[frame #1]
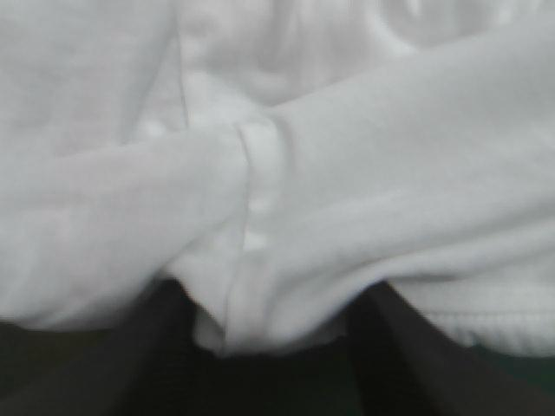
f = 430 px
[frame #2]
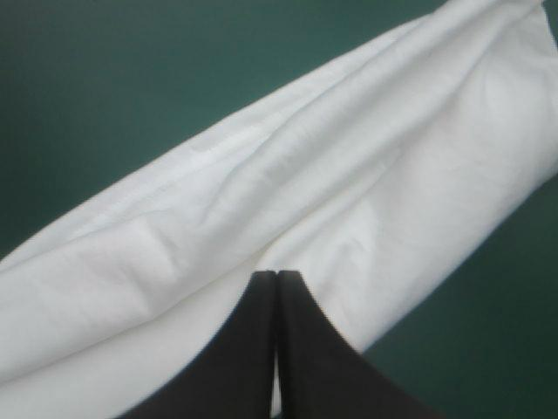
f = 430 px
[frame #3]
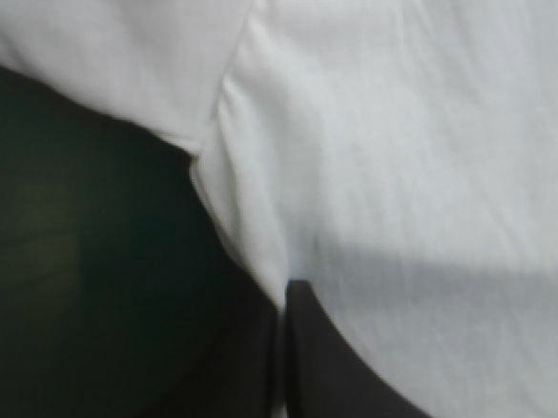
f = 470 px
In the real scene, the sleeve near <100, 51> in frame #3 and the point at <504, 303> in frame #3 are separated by 11 cm, point to point.
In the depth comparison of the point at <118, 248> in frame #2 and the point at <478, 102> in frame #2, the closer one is the point at <118, 248> in frame #2.
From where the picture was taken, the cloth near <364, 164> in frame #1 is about 11 cm away.
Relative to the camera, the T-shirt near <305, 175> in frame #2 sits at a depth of 23 cm.
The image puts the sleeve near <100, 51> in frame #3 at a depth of 10 cm.
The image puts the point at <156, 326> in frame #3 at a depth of 12 cm.
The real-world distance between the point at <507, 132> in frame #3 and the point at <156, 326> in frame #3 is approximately 10 cm.
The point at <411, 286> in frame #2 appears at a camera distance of 22 cm.
